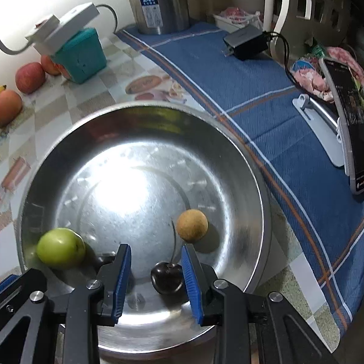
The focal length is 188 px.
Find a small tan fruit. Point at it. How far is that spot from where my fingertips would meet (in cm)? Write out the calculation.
Where the fingertips would meet: at (156, 253), depth ≈ 12.9 cm
Small tan fruit: at (192, 225), depth ≈ 13.9 cm
Forward = object depth − fingertip depth = 13.9 − 12.9 = 1.0 cm
Right of the fingertips ≈ 2.7 cm
Down from the fingertips ≈ -1.8 cm
Distance = √(forward² + right² + down²) = √(1.0² + 2.7² + (-1.8)²) = 3.4 cm
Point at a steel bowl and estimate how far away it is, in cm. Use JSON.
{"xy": [253, 186], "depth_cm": 13.2}
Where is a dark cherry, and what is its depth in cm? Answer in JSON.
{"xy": [166, 277], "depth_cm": 13.3}
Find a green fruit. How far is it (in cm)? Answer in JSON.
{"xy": [61, 248], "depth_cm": 14.1}
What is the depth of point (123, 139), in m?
0.20
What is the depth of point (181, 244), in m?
0.16
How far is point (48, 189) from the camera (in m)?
0.18
